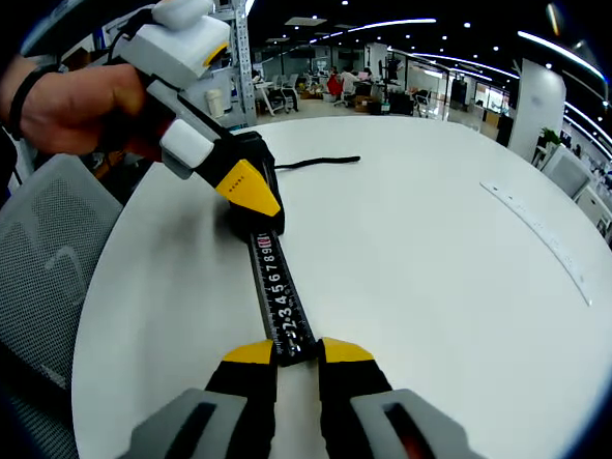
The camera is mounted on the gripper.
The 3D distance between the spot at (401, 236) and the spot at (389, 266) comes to 4.1 centimetres.
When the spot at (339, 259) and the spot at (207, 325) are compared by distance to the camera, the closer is the spot at (207, 325).
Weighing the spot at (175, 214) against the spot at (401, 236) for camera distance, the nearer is the spot at (401, 236).
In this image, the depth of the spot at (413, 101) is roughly 400.2 centimetres.
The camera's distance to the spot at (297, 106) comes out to 444.1 centimetres.
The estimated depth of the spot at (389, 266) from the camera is 16.7 centimetres.
